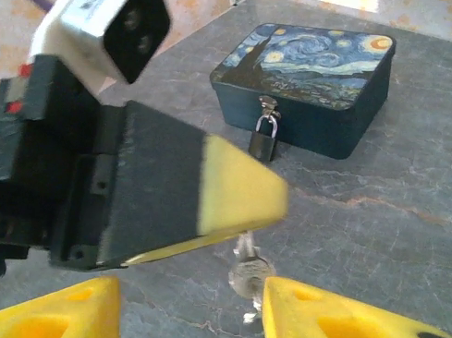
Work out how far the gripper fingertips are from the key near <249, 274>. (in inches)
1.9 in
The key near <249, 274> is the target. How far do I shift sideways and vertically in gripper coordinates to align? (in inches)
0.8 in right, 1.0 in down
